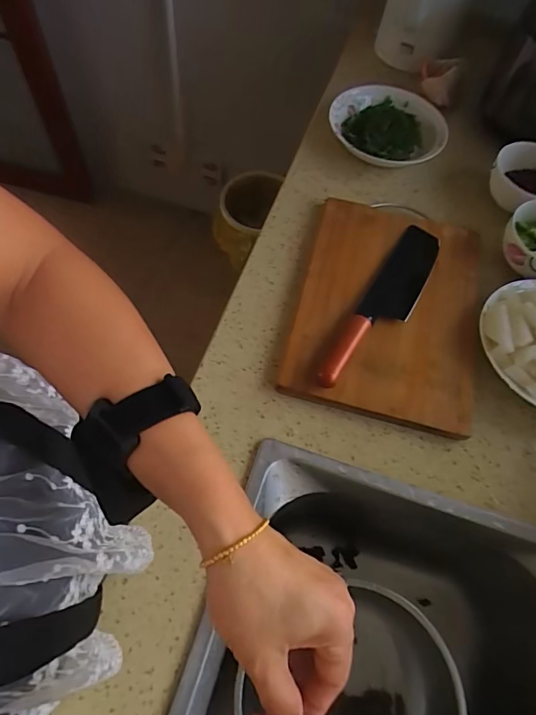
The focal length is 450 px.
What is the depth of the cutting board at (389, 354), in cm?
60.6
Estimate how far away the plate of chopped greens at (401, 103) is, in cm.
79.8
